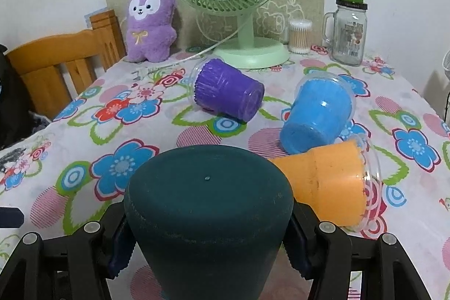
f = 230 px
Suppose the blue cup @ <322, 108> stays put and the dark teal cup @ <208, 212> is blown away from it. Would the dark teal cup @ <208, 212> drift to the right in the photo?

no

If this photo is mirrored horizontally, which side of the blue cup @ <322, 108> will the purple cup @ <220, 88> be on, right or left?

right

A robot ignoring depth compares the image sizes of the dark teal cup @ <208, 212> and the blue cup @ <322, 108>. Would it underestimate or overestimate the true size of the blue cup @ <322, 108> relative to the dark teal cup @ <208, 212>?

underestimate

If this picture were rotated 90 degrees clockwise, which of the purple cup @ <220, 88> or the dark teal cup @ <208, 212> would be further left?

the dark teal cup

